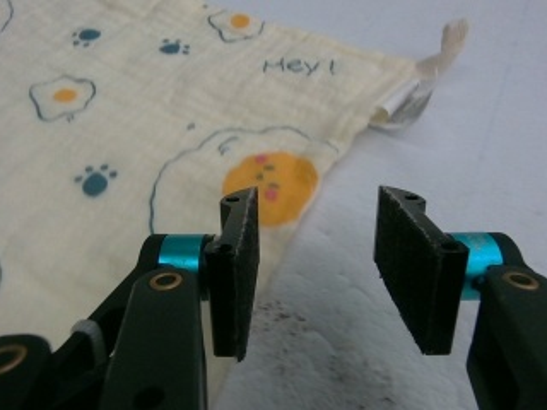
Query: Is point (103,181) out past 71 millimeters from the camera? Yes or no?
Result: Yes
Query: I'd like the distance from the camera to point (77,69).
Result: Around 18.1 centimeters
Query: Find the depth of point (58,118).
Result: Around 16.4 centimeters
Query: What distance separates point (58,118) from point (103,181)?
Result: Around 4.5 centimeters
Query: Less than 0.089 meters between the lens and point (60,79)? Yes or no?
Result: No
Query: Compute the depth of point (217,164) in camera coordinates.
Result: Around 14.9 centimeters
